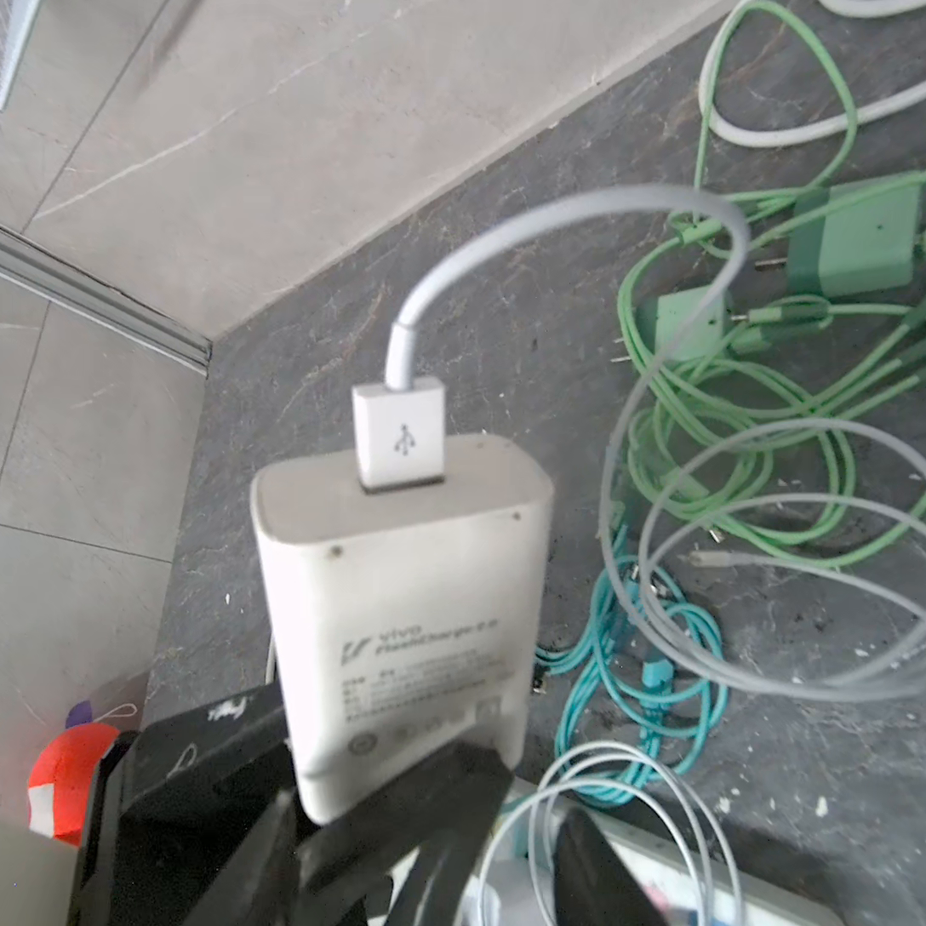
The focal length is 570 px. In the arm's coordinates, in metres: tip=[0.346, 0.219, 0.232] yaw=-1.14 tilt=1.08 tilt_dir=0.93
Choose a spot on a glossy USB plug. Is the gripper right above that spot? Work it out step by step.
Glossy USB plug: pixel (400, 438)
Going straight down, the gripper lands at: (427, 831)
Gap right in the image ≈ 0.019 m, ignoring height (the point only appears left of the landing spot because of the viewpoint)
Gap up in the image ≈ 0.051 m
Image right, in the arm's axes = (cos(yaw), sin(yaw)) = (cos(-1.14), sin(-1.14)) = (0.418, -0.909)
Image up, in the arm's axes = (-sin(yaw), cos(yaw)) = (0.909, 0.418)
Move = gap right × image right + gap up × image up = 0.019 × (0.418, -0.909) + 0.051 × (0.909, 0.418) = (0.054, 0.004) m
Target = tip + move = (0.346, 0.219) + (0.054, 0.004) = (0.400, 0.223) m
Distance to move = √(0.054² + 0.004²) = 0.054 m
Lined up (within 0.02 m)? 0.054 ≥ 0.02, so no
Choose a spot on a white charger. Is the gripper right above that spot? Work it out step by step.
White charger: pixel (404, 631)
Going straight down, the gripper lands at: (427, 831)
Gap right in the image ≈ 0.012 m, ignoring height (the point only appears left of the landing spot because of the viewpoint)
Gap up in the image ≈ 0.026 m
Image right, in the arm's axes = (cos(yaw), sin(yaw)) = (cos(-1.14), sin(-1.14)) = (0.418, -0.909)
Image up, in the arm's axes = (-sin(yaw), cos(yaw)) = (0.909, 0.418)
Move = gap right × image right + gap up × image up = 0.012 × (0.418, -0.909) + 0.026 × (0.909, 0.418) = (0.029, 0.000) m
Target = tip + move = (0.346, 0.219) + (0.029, 0.000) = (0.375, 0.219) m
Distance to move = √(0.029² + 0.000²) = 0.029 m
Lined up (within 0.02 m)? 0.029 ≥ 0.02, so no
